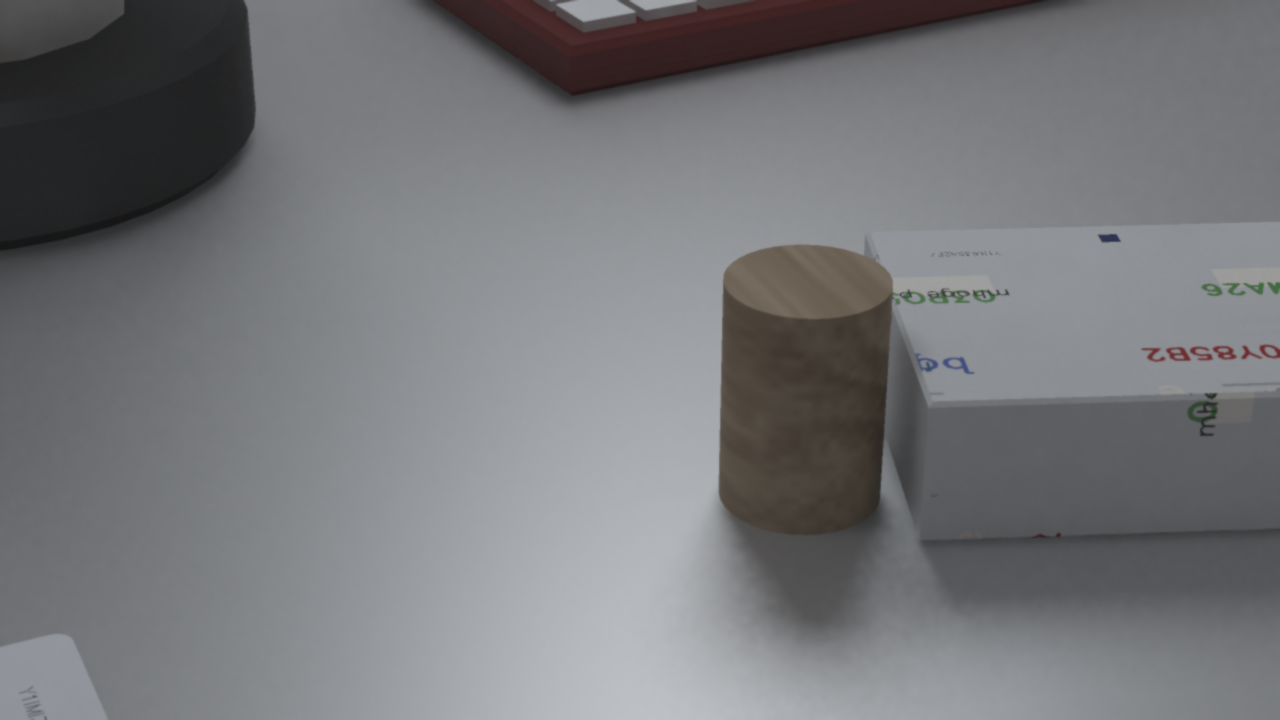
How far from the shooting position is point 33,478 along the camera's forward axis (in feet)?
1.394

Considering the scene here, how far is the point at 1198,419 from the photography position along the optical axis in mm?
397

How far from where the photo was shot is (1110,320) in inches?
16.55

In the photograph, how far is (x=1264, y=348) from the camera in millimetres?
411

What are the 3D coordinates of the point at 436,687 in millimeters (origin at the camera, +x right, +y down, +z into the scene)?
(-33, 53, 367)

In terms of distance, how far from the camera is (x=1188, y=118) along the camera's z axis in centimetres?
58.6

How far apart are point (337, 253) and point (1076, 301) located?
0.571ft

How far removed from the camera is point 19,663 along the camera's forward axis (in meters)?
0.371

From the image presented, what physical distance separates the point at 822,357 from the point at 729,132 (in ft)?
0.639

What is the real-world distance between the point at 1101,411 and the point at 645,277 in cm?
13.6

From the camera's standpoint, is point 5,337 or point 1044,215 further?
point 1044,215

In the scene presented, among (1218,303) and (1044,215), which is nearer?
(1218,303)

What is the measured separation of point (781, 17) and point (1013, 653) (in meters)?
0.284

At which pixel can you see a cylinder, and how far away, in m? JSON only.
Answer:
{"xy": [803, 388], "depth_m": 0.394}

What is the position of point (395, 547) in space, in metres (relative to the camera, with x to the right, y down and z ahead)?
(-0.044, 0.034, 0.404)

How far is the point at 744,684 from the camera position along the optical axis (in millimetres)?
368

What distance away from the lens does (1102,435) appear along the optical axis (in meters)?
0.397

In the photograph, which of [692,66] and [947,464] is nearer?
[947,464]
